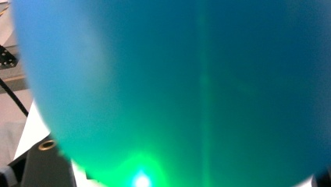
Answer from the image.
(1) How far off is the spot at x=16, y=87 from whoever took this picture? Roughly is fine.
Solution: 116cm
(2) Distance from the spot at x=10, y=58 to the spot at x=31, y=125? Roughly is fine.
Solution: 149cm
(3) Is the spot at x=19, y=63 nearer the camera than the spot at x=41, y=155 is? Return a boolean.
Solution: false
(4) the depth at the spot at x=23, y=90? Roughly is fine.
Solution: 114cm
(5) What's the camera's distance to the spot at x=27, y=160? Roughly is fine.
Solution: 6cm
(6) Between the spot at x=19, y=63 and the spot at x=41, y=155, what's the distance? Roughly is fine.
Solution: 163cm
